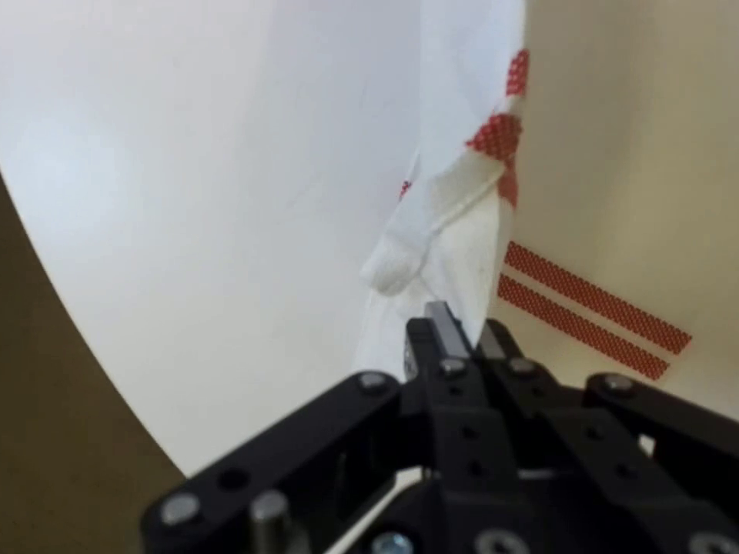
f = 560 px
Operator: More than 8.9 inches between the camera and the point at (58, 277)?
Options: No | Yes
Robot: Yes
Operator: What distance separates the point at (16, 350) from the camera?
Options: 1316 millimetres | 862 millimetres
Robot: 1316 millimetres
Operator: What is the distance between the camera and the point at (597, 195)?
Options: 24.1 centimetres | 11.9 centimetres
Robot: 24.1 centimetres
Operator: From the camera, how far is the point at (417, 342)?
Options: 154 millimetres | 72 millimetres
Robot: 154 millimetres
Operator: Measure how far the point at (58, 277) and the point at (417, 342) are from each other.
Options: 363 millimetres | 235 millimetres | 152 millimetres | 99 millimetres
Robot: 235 millimetres
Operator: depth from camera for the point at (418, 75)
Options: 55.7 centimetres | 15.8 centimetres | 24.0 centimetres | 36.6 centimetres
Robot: 24.0 centimetres
